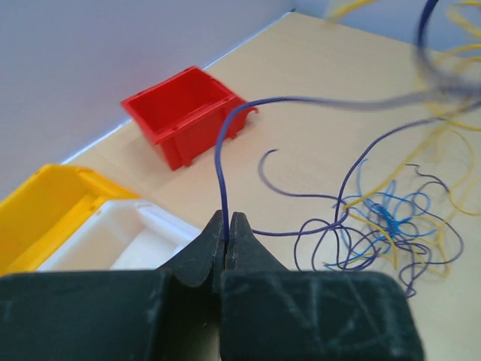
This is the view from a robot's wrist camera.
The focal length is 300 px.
* **the red bin near (181, 113) breadth:** 128 mm
* **the yellow bin near (42, 213) or the red bin near (181, 113) farther away:** the red bin
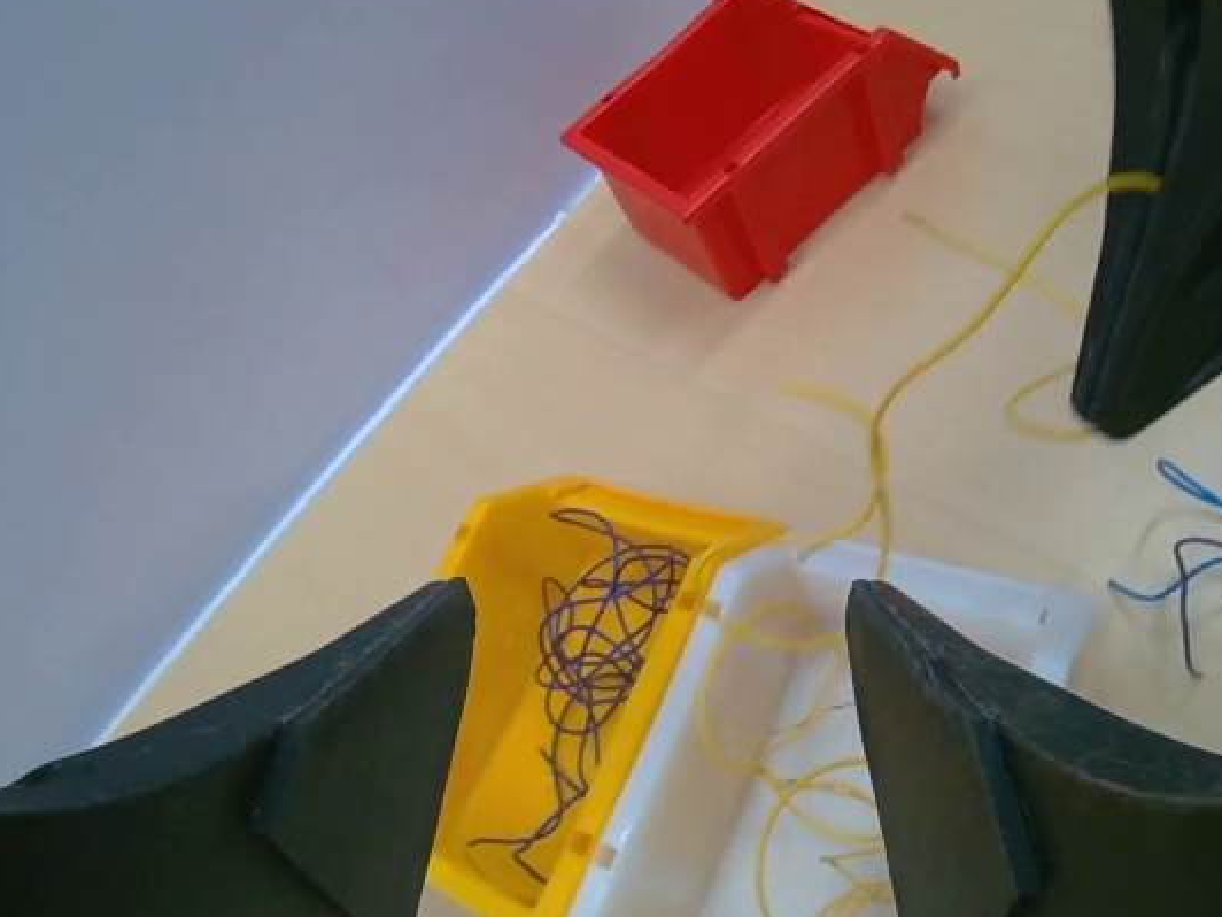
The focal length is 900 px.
* **the red bin near (720, 111) or the yellow bin near (511, 548) farther away:** the red bin
